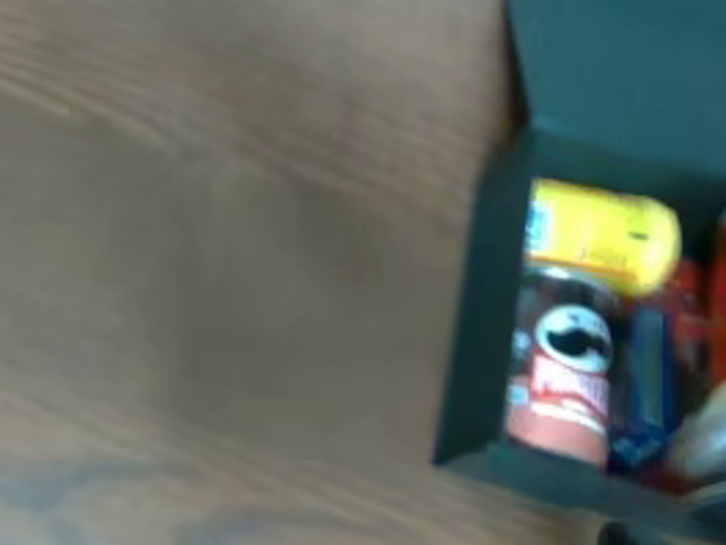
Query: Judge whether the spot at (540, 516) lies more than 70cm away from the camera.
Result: no
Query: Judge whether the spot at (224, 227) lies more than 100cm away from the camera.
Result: no
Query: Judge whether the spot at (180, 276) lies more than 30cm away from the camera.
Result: yes
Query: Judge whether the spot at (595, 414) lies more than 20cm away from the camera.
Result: yes
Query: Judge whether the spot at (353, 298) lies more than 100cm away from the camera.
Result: no
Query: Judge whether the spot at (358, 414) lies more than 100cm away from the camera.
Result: no
